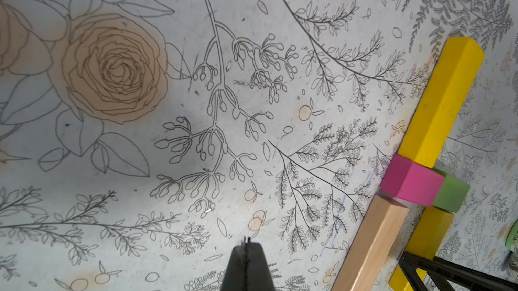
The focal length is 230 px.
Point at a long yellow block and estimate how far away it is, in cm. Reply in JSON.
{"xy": [463, 56], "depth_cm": 16.9}
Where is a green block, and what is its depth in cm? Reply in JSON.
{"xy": [453, 190], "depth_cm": 22.5}
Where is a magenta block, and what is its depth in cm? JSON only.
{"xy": [410, 182], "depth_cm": 18.4}
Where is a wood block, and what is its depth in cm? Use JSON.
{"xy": [387, 213], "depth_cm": 18.6}
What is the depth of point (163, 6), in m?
0.091
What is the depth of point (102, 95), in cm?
9.1
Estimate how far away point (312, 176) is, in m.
0.156
